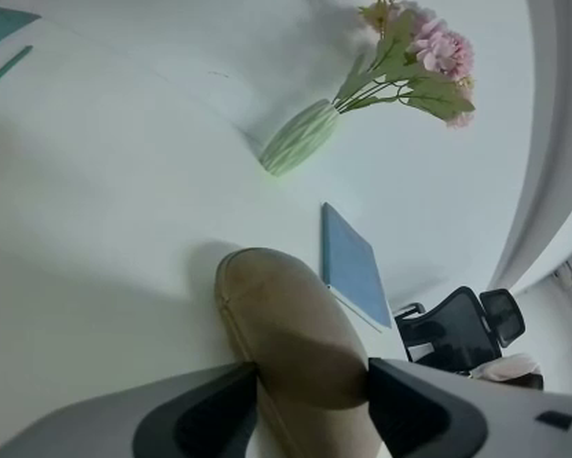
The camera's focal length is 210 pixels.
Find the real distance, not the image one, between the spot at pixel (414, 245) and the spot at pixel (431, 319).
roughly 0.75 metres

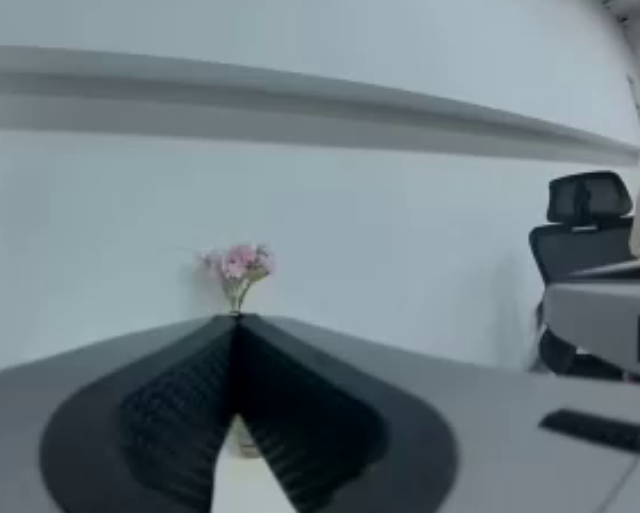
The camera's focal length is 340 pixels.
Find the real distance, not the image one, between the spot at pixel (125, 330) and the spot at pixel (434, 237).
roughly 1.02 metres

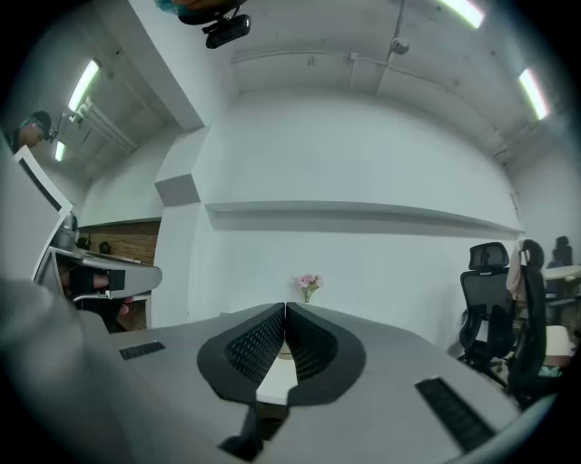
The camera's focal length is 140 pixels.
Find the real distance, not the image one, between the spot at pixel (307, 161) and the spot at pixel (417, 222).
roughly 0.95 metres

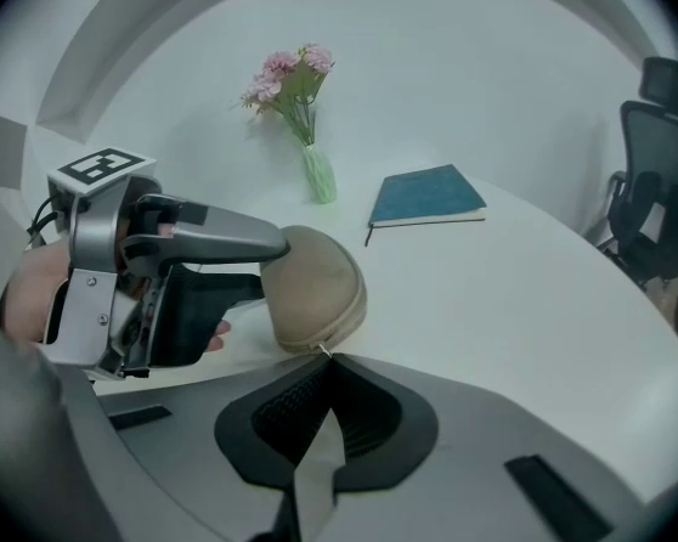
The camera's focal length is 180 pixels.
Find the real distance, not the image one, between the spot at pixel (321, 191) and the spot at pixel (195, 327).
roughly 0.33 metres

